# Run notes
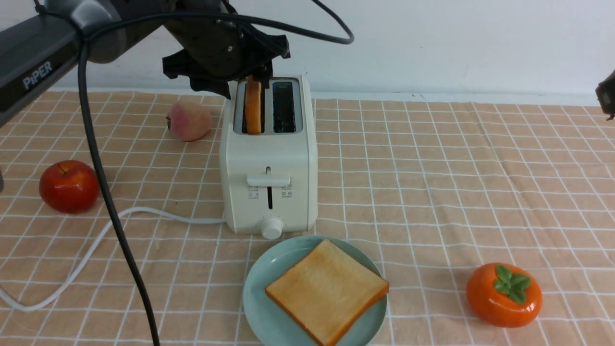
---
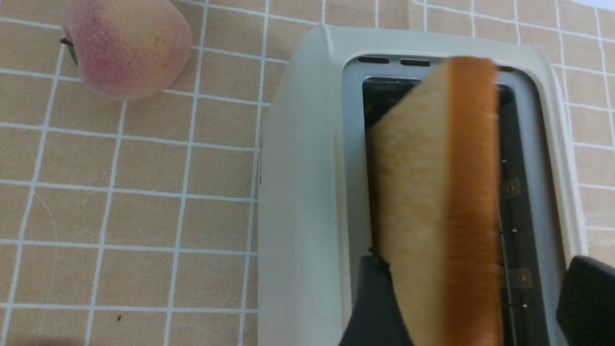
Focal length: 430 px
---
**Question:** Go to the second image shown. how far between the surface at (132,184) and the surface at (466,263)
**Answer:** 24.2 centimeters

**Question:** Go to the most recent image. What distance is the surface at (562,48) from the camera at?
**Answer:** 44.9 centimeters

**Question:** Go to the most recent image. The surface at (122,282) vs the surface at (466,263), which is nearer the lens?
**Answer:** the surface at (466,263)

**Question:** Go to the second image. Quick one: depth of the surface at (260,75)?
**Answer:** 33.5 centimeters

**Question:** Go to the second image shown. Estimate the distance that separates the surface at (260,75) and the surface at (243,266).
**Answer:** 14.5 centimeters

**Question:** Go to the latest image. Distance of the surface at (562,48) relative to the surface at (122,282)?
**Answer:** 46.2 centimeters

